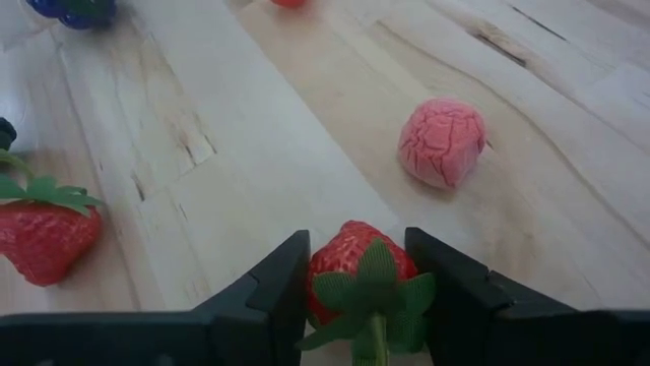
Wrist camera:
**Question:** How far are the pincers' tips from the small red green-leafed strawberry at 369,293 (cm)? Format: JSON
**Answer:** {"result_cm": 2.9}

